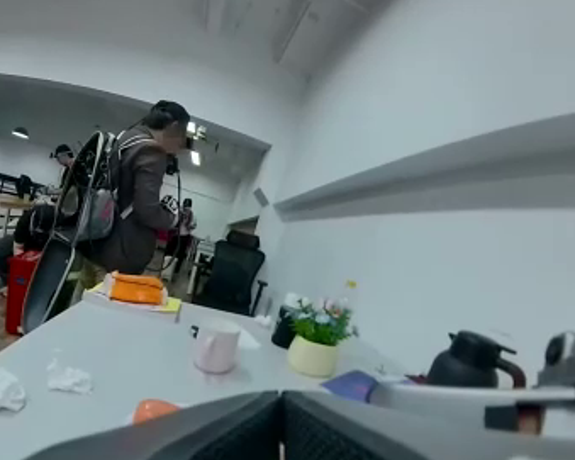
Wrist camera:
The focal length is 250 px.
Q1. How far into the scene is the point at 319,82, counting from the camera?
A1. The depth of the point at 319,82 is 233.5 centimetres.

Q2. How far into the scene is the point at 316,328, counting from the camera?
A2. The depth of the point at 316,328 is 55.5 centimetres.

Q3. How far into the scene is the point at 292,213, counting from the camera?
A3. The depth of the point at 292,213 is 235.1 centimetres.

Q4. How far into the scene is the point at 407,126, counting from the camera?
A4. The depth of the point at 407,126 is 97.5 centimetres.

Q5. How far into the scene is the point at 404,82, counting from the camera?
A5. The depth of the point at 404,82 is 107.9 centimetres.

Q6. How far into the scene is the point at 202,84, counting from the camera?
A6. The depth of the point at 202,84 is 240.5 centimetres.

